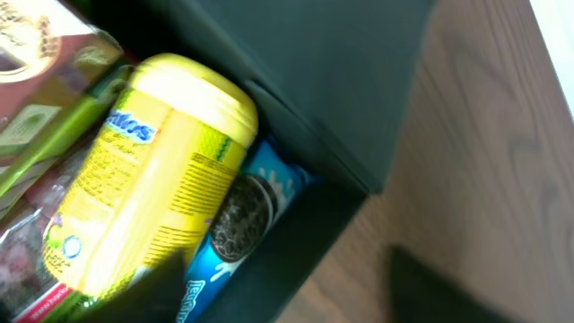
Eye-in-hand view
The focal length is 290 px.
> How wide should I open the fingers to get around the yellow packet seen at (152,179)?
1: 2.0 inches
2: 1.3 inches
1
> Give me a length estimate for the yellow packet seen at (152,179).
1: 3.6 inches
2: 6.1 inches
1
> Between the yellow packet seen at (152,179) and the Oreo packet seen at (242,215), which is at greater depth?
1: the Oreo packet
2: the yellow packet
1
